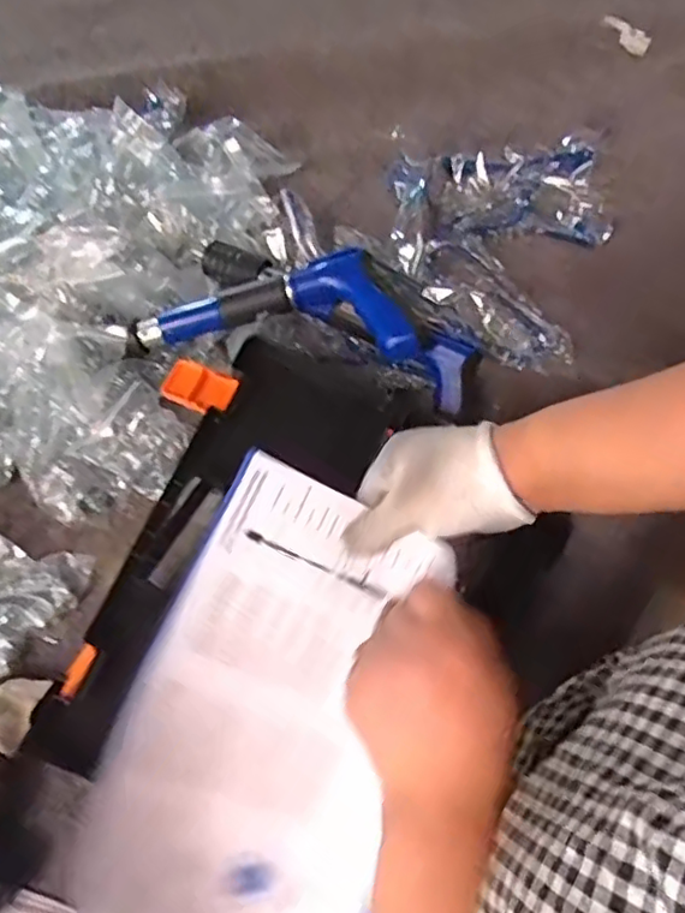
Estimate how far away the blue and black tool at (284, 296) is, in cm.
61.7
